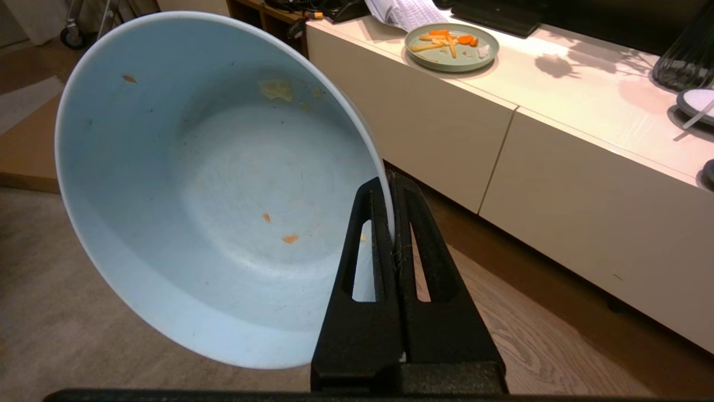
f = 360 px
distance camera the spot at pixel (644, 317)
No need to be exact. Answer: The camera is 80 centimeters from the spot at pixel (644, 317).
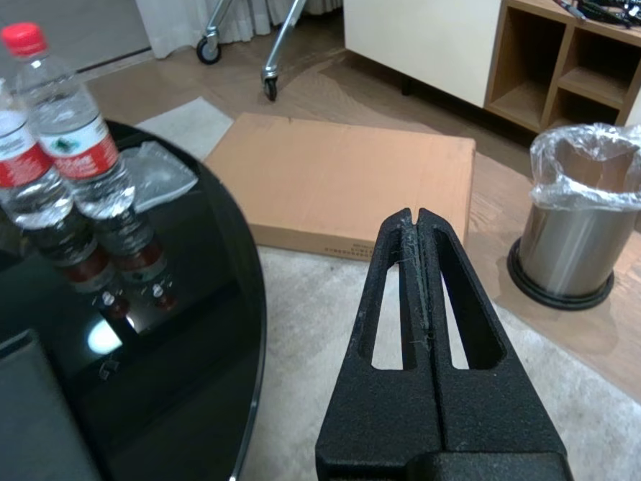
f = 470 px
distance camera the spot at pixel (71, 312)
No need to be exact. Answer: The camera is 48 centimeters from the spot at pixel (71, 312).
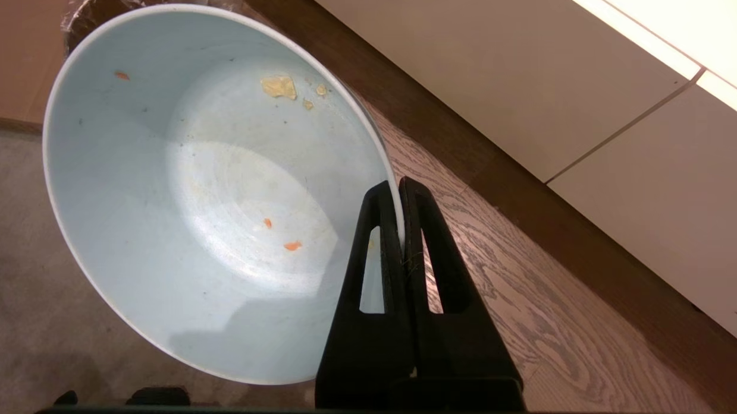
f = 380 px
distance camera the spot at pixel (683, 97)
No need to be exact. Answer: The camera is 35 centimeters from the spot at pixel (683, 97).
